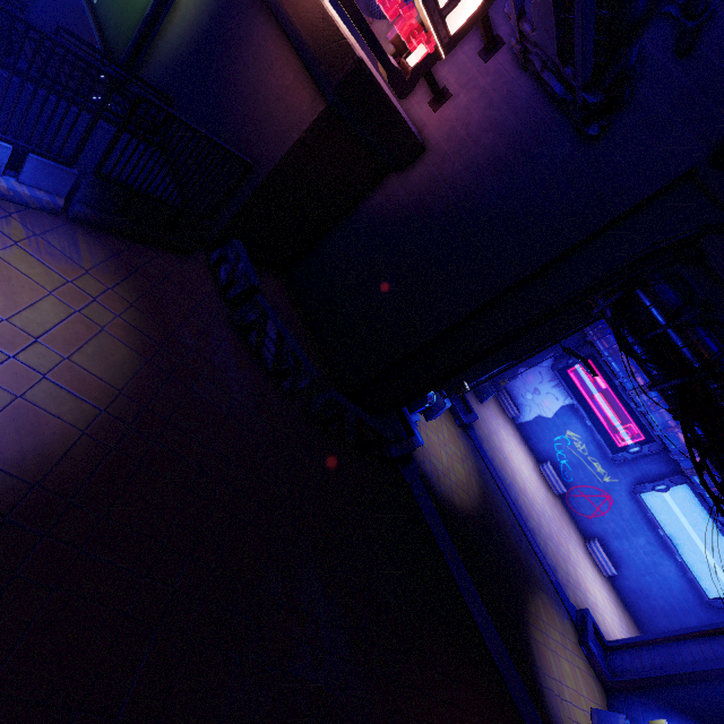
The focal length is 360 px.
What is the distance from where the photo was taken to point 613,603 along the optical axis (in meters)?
22.1

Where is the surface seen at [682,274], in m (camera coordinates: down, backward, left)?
(-2.30, -9.48, -8.40)

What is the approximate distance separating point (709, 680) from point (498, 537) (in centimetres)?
824

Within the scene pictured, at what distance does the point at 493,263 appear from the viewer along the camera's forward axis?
345 inches

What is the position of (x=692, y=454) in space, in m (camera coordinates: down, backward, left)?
(2.68, -10.54, -9.63)

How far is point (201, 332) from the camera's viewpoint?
802 centimetres

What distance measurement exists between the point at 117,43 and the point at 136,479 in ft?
44.3

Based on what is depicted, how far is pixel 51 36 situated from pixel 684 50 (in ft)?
34.7

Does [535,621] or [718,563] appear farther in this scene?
[718,563]

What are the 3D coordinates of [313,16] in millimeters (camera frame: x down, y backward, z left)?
(-7108, -7445, 989)

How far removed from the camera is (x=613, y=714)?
1219cm

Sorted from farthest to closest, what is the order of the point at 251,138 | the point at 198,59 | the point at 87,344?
1. the point at 198,59
2. the point at 251,138
3. the point at 87,344

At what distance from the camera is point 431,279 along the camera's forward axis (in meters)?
9.59

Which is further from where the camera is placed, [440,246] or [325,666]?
[440,246]

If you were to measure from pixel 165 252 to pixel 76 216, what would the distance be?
1777 mm

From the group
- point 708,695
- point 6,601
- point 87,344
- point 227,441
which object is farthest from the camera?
point 708,695

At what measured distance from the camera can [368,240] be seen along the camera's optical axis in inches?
418

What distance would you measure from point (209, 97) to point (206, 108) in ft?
0.87

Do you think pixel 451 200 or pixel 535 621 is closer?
pixel 451 200

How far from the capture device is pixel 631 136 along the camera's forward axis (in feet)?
24.4

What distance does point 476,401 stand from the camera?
22656 mm

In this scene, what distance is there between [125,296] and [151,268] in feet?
3.85

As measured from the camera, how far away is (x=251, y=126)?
890 centimetres
